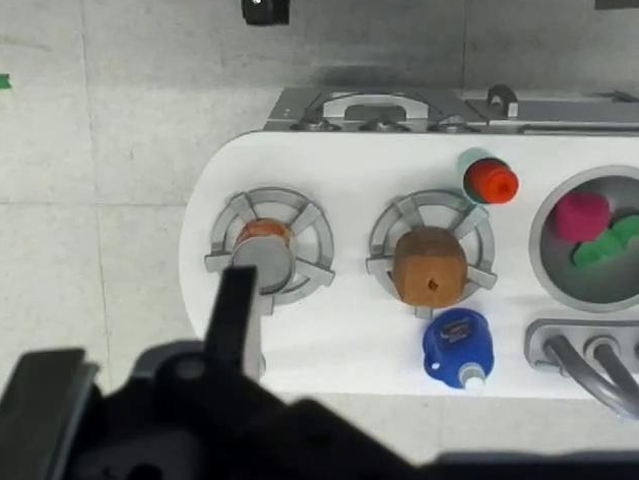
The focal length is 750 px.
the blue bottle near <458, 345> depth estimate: 0.763 metres.
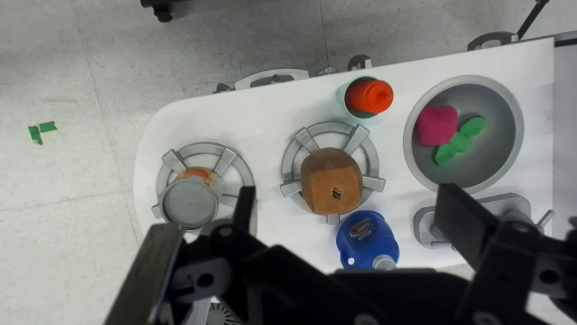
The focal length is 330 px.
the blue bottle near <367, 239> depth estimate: 0.399 metres.
